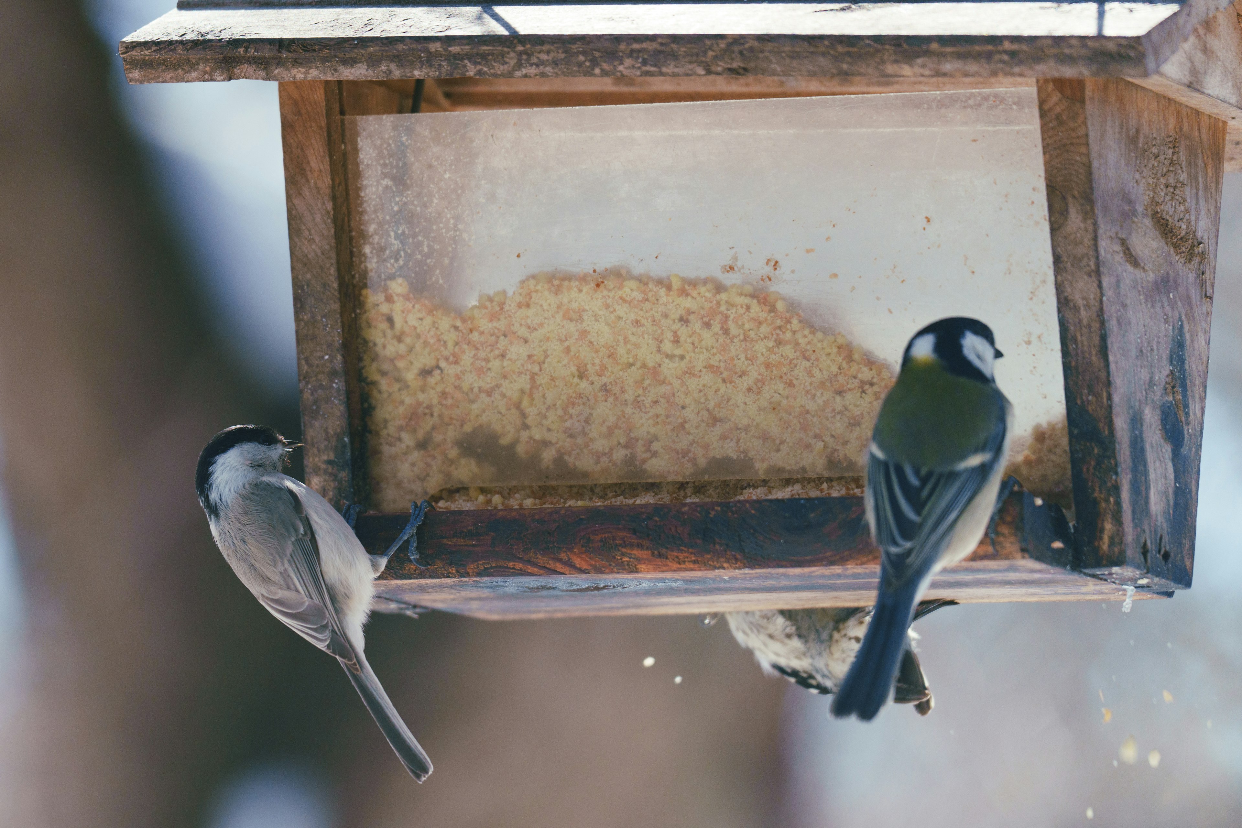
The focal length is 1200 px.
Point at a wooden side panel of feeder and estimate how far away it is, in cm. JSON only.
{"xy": [1133, 314], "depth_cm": 39.9}
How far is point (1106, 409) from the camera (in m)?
0.384
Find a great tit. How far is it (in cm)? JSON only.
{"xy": [925, 488], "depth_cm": 36.3}
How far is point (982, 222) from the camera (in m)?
0.423
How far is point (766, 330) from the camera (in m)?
0.431
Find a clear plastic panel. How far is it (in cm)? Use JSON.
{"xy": [690, 283], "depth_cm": 43.7}
